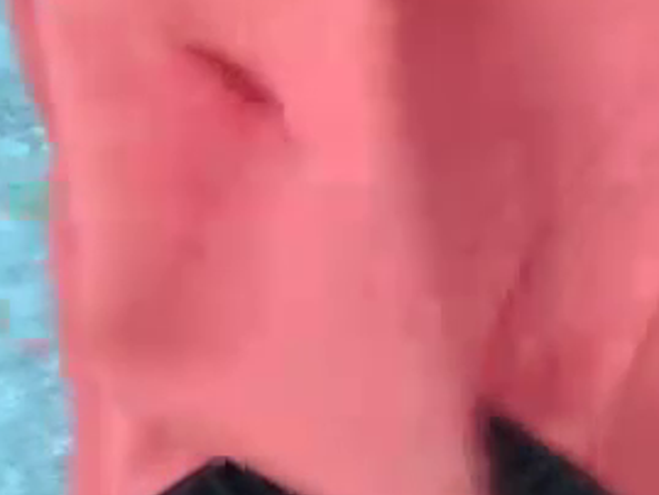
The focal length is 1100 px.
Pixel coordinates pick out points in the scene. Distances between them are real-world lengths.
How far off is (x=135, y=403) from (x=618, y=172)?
60 millimetres

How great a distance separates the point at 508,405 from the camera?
5.02 inches

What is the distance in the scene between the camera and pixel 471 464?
0.120 m

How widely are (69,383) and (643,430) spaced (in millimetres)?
70

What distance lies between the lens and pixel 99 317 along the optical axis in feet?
0.403

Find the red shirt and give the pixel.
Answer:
(353, 37)

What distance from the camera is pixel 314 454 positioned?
4.73 inches

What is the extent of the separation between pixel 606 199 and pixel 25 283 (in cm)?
6.9

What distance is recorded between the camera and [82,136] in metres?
0.118

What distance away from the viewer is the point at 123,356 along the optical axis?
124mm

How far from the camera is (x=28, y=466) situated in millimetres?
143

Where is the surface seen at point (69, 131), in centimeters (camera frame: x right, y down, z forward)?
(-2.7, -1.2, 11.8)

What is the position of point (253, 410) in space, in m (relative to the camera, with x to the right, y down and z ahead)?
(-0.008, 0.018, 0.122)

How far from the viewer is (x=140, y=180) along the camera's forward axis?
0.119 m
